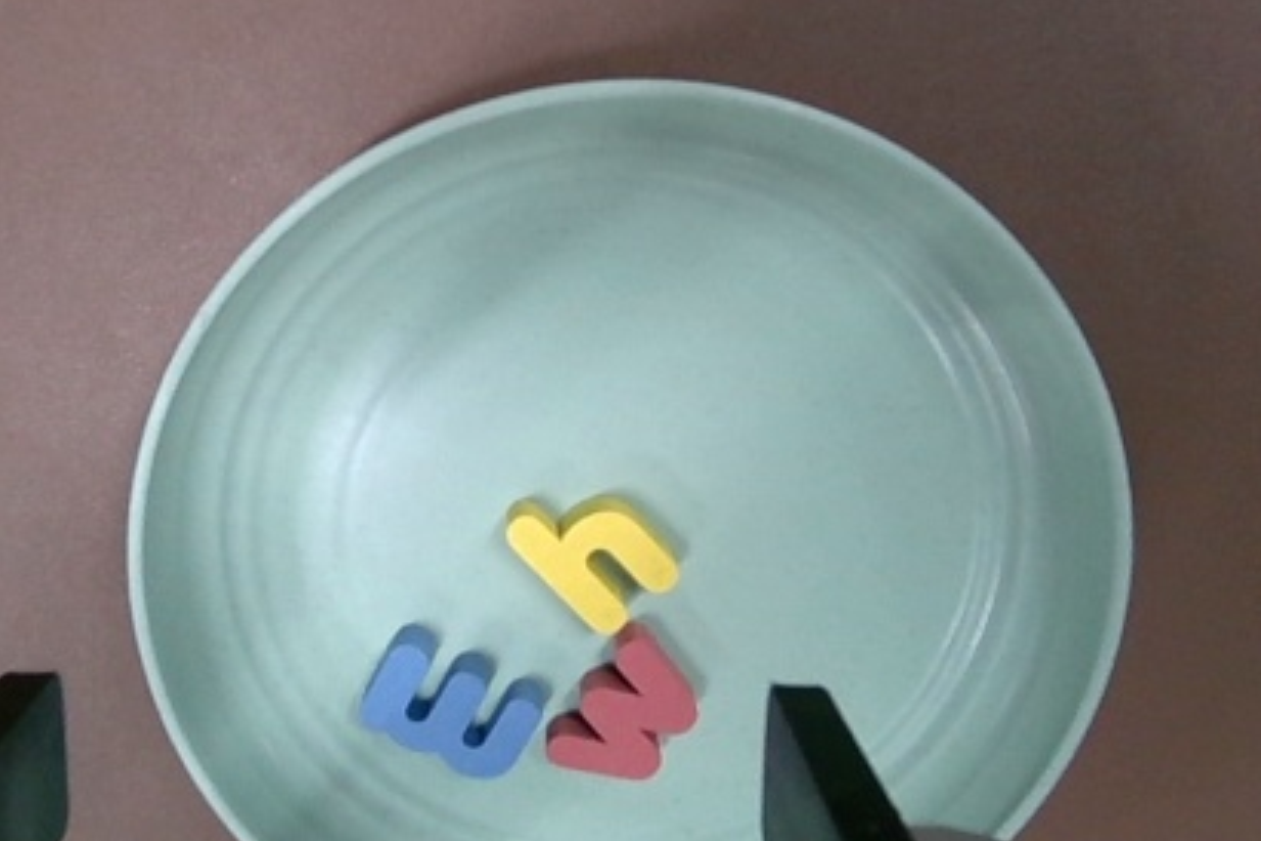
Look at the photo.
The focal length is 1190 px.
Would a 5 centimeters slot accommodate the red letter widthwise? Yes.
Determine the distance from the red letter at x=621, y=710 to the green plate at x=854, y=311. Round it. Roughly 10 centimeters.
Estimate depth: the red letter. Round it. Roughly 26 centimeters.
